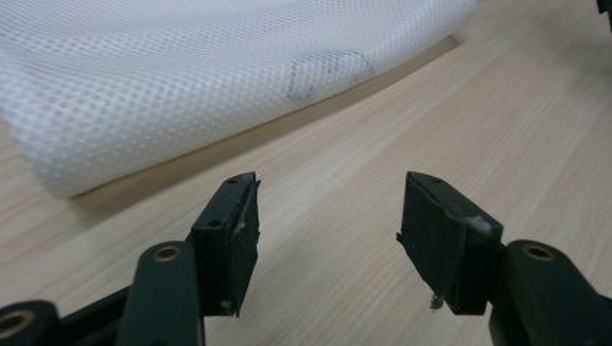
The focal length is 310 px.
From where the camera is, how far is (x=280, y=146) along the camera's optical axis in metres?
0.170

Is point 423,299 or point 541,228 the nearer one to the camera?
point 423,299

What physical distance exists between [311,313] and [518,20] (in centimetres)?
32.8

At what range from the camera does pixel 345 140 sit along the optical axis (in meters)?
0.176

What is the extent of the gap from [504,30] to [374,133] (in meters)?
0.196

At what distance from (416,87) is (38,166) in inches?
8.23

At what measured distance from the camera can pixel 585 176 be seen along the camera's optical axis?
0.189m

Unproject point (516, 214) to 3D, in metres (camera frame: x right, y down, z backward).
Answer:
(0.112, 0.022, -0.165)

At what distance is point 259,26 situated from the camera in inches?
8.77

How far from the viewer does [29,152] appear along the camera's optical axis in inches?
4.76

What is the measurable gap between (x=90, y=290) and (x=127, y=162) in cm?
5.5

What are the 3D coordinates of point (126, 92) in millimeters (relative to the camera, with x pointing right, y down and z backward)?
(-79, -35, -136)

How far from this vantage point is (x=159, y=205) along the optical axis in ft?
0.462

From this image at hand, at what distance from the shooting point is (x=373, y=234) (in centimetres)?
14.8

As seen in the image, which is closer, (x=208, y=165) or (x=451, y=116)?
(x=208, y=165)

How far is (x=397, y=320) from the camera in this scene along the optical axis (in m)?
0.128

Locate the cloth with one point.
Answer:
(179, 80)

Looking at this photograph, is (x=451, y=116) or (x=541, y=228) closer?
(x=541, y=228)
